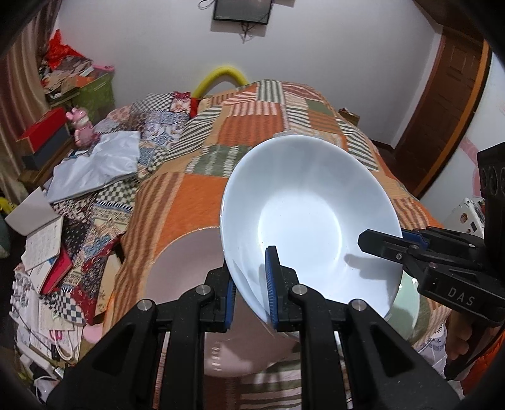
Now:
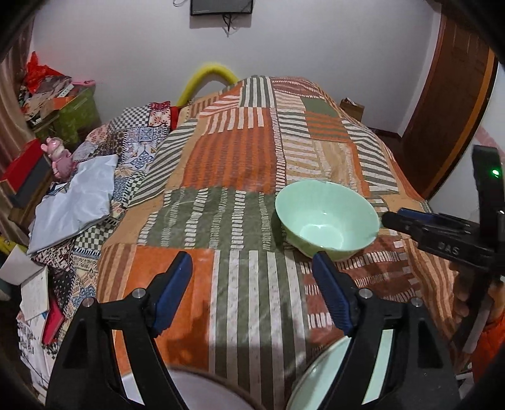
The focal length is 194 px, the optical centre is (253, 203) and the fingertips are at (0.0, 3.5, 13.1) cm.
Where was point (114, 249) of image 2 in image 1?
[161, 177]
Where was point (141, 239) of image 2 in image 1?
[188, 169]
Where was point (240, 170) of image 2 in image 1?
[261, 138]
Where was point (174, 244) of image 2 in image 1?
[216, 174]
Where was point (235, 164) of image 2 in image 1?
[257, 134]
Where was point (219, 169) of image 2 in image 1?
[245, 136]
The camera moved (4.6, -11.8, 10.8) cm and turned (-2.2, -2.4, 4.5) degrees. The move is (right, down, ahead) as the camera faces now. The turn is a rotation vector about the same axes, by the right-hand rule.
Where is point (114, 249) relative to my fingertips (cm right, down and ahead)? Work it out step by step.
In image 1: (161, 177)
Lens distortion: too large to triangulate
Estimated depth ≈ 22.8 cm
Right of the camera ≈ -20.6 cm
Down from the camera ≈ 6.8 cm
From the fingertips = (right, down, depth) - fingertips = (-20.6, 6.8, 22.8) - (0.0, 3.5, 13.1) = (-20.6, 3.3, 9.7) cm
Would closing now pinch that exact spot? no
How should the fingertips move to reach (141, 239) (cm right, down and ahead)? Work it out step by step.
In image 1: (188, 169)
Lens distortion: too large to triangulate
Estimated depth ≈ 23.9 cm
Right of the camera ≈ -15.8 cm
Down from the camera ≈ 5.1 cm
From the fingertips = (right, down, depth) - fingertips = (-15.8, 5.1, 23.9) - (0.0, 3.5, 13.1) = (-15.8, 1.6, 10.8) cm
Would closing now pinch that exact spot? no
